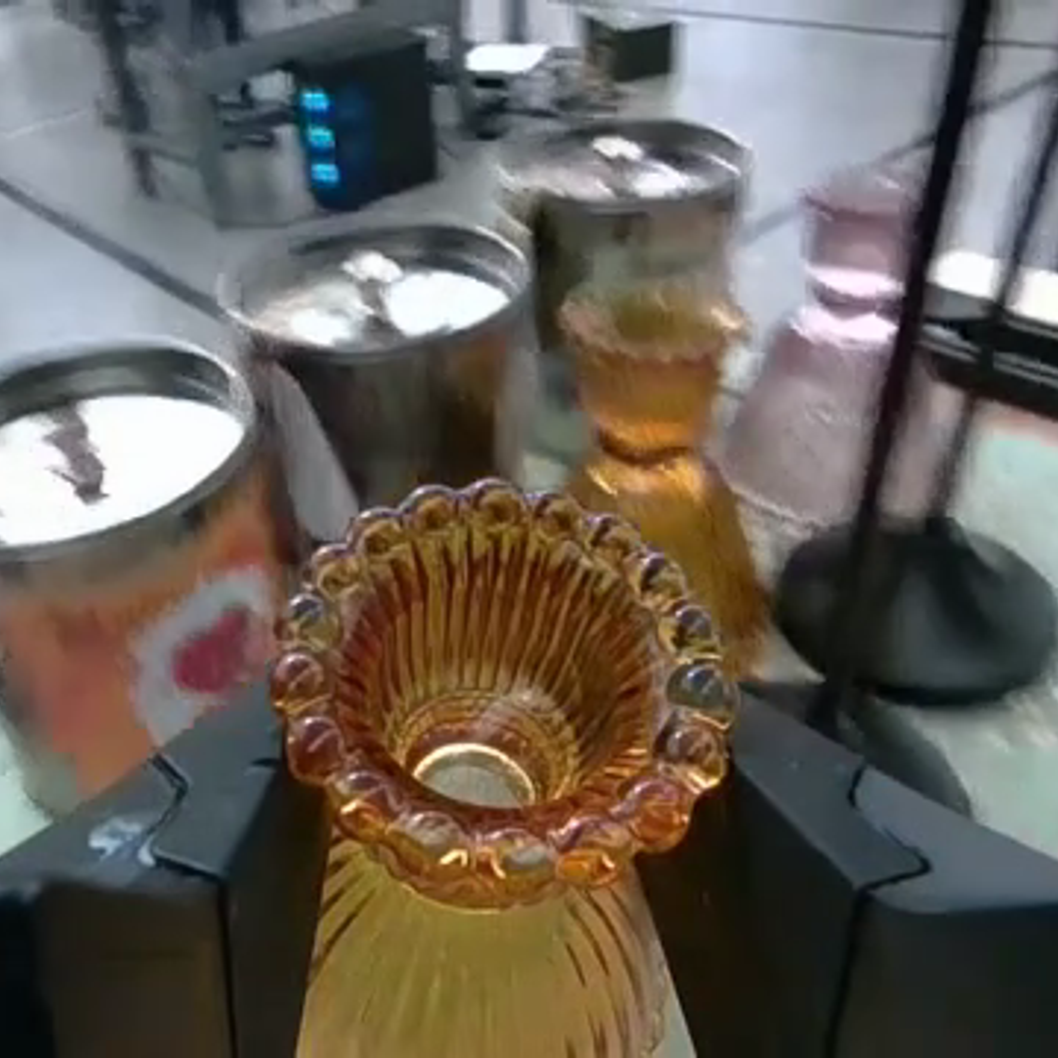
If the black stemmed holder at <915, 606> were shoved to the left across the picture, would it head toward the middle or the edge?
The middle

Suppose the lid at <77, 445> and a cup placed at the exact middle of the image trade positions. Which way does the lid travel, right or left?
Right

After flipping this image so top swaps with bottom, is the lid on the right or left?
Left

